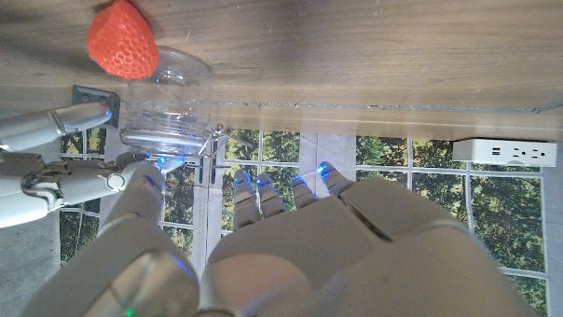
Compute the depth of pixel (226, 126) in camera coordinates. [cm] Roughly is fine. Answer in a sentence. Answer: Its depth is about 60cm.
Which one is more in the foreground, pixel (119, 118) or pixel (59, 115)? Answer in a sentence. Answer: Pixel (59, 115) is closer.
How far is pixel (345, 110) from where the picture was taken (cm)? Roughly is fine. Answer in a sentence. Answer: I'd estimate 35cm.
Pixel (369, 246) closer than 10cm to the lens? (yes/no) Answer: Yes.
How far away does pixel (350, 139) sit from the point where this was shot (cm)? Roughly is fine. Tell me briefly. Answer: Close to 57cm.
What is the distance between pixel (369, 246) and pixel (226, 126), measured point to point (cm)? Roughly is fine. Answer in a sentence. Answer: It's about 58cm.
